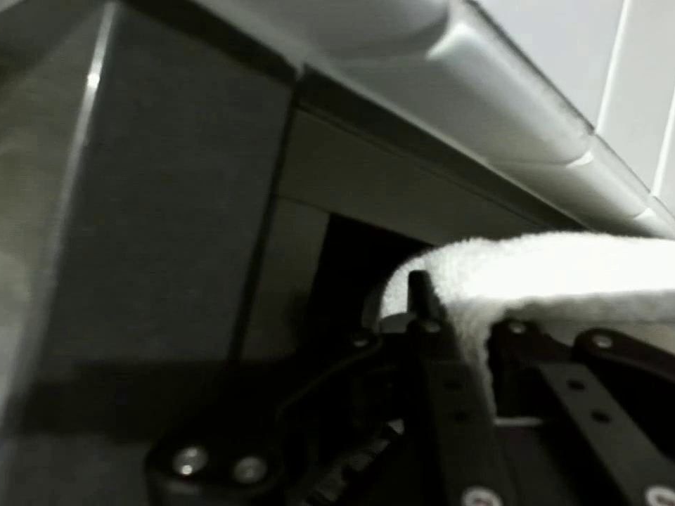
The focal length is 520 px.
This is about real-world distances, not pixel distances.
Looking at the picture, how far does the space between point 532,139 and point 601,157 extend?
0.03 metres

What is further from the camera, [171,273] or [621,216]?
[621,216]

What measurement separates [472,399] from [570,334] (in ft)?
0.21

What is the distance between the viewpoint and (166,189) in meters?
0.09

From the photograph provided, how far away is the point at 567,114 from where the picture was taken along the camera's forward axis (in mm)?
126

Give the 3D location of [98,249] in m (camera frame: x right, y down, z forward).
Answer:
(-0.040, -0.001, 0.087)

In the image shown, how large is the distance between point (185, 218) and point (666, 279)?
125mm

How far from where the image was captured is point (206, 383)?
4.19 inches

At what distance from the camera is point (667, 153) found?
7.48 inches

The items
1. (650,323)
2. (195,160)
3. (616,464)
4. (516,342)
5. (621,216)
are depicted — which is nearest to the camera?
(616,464)

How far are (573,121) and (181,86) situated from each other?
0.10 m

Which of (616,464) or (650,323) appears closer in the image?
(616,464)

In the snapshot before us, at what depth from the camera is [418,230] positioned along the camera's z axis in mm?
145

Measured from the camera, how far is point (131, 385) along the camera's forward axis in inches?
3.74

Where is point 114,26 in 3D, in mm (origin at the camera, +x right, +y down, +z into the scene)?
(-35, -36, 83)

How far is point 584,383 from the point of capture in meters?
0.10

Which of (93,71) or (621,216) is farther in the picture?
(621,216)

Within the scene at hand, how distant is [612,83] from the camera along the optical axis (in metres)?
0.14

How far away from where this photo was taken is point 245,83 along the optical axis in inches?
3.94

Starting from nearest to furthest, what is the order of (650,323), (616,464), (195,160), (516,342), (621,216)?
(616,464) → (195,160) → (516,342) → (650,323) → (621,216)

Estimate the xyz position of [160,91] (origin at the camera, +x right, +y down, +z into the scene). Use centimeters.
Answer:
(-3.0, -2.8, 8.9)

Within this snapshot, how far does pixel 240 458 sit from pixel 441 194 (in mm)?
94

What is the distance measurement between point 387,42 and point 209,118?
0.119 feet
